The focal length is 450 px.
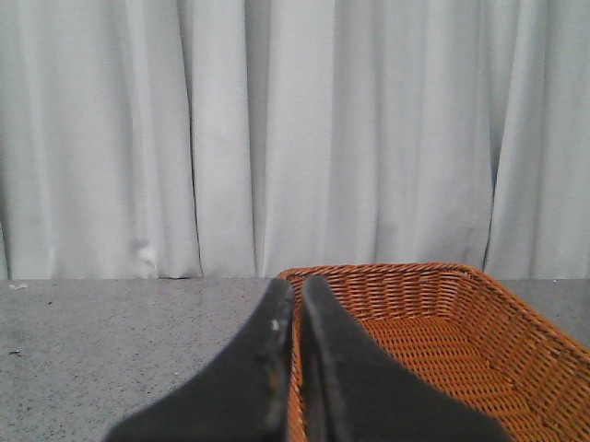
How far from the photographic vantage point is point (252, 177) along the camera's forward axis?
656mm

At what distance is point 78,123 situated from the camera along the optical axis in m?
0.62

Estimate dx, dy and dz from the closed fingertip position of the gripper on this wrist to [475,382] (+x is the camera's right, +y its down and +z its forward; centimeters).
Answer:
(16.1, 12.8, 29.4)

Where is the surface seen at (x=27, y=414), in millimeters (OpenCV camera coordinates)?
(-224, 177, 382)

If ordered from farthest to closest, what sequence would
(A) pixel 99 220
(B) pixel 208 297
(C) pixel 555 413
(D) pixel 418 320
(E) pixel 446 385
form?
(A) pixel 99 220
(B) pixel 208 297
(D) pixel 418 320
(E) pixel 446 385
(C) pixel 555 413

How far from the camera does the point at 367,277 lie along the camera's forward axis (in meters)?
0.54

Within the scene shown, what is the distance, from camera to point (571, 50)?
658mm

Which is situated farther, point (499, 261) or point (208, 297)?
point (499, 261)

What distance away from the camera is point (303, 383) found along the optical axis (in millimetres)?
107

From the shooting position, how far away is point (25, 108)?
62.3 centimetres

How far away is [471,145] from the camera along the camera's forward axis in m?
0.64

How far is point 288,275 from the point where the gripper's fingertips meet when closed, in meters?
0.40

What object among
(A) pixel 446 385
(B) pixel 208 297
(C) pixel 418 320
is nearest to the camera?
(A) pixel 446 385

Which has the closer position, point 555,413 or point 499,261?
point 555,413

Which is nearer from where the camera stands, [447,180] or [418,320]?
[418,320]

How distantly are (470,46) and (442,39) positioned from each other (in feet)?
0.14

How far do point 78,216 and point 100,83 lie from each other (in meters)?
0.19

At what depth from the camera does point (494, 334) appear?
1.483 feet

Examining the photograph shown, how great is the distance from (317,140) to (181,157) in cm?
19.0

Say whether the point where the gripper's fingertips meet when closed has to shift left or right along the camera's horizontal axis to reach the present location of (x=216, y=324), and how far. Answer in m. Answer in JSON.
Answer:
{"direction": "left", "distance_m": 0.094}

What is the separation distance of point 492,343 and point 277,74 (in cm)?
41.6

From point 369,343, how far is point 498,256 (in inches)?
26.66

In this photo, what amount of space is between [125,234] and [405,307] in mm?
405

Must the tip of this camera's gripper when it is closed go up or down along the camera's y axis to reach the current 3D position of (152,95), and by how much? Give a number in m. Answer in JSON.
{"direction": "up", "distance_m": 0.174}

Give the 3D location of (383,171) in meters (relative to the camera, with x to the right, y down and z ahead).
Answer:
(0.131, -0.046, 0.678)

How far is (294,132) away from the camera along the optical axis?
629mm

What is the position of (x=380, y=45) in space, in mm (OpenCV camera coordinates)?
(118, -219, 637)
